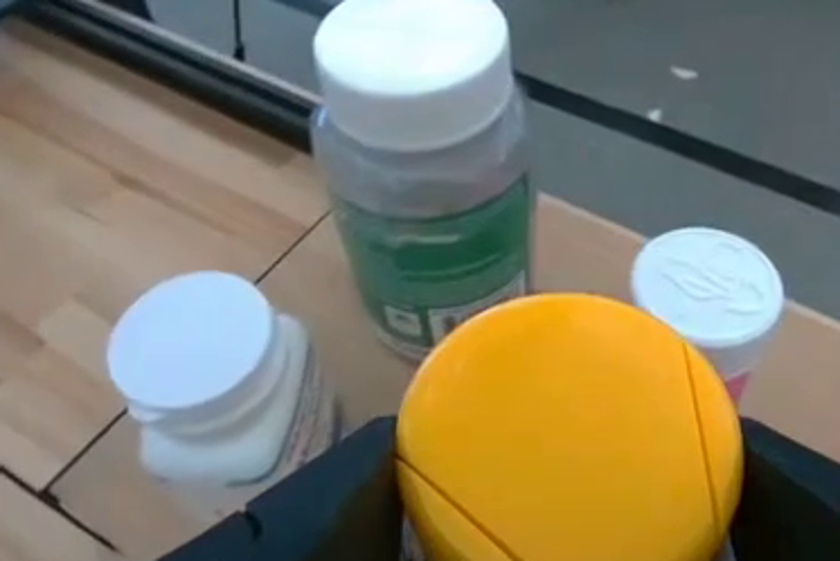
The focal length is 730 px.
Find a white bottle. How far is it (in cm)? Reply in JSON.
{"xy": [215, 370], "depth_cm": 16.7}
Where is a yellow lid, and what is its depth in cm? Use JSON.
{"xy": [568, 435], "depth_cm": 9.4}
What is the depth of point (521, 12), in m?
1.911
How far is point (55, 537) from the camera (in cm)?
27.7
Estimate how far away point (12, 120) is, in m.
0.421
